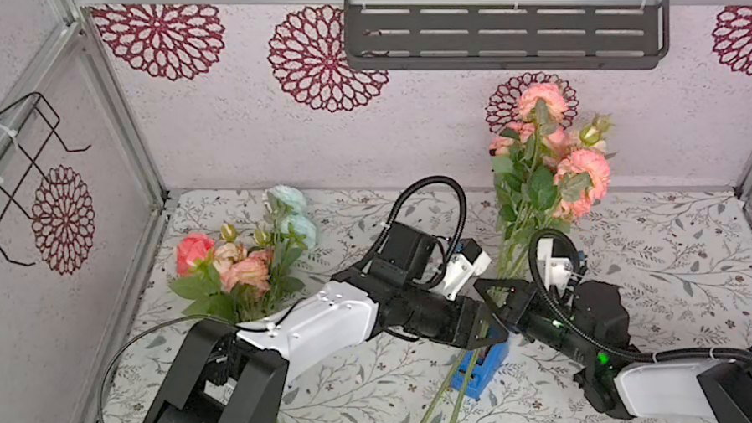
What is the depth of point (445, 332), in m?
0.818
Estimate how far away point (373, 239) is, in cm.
116.3
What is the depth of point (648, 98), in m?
1.127
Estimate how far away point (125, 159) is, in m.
1.172
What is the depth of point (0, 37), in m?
0.825
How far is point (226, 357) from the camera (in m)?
0.553
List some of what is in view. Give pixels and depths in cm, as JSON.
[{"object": "mixed pastel flower bouquet", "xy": [249, 271], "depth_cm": 100.9}]
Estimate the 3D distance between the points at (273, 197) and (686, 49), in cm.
74.8
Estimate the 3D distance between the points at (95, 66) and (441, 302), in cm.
70.4
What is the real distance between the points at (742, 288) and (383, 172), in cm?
69.6
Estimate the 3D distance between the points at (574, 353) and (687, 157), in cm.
62.4
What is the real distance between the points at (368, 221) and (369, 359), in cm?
30.3
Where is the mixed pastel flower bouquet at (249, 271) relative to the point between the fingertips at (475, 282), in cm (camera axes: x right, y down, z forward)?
-35.7, -1.2, 10.3
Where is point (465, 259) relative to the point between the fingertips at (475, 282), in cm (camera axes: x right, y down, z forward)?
-1.9, -3.5, -6.2
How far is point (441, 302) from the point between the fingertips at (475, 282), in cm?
10.3
